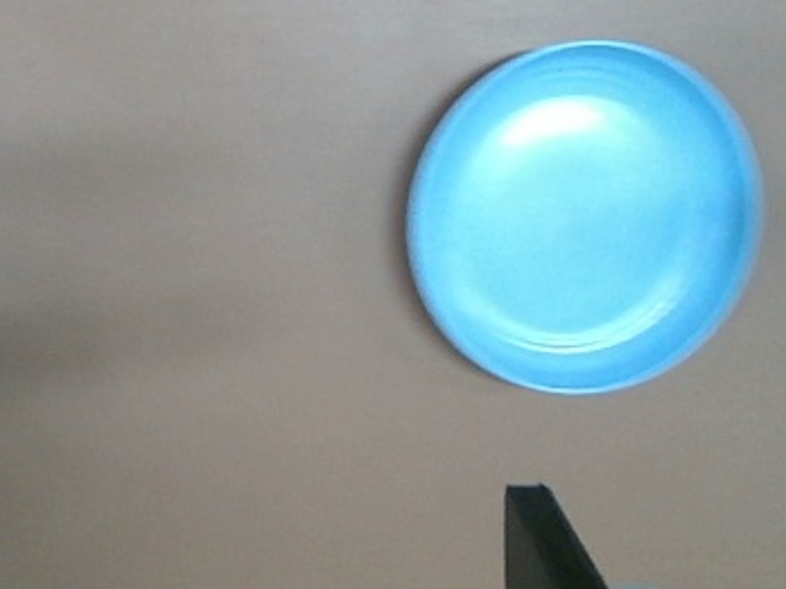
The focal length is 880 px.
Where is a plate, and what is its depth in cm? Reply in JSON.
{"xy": [583, 213], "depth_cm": 49.4}
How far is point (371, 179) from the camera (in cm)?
48.6
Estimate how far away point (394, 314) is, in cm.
49.7
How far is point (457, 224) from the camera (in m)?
0.484
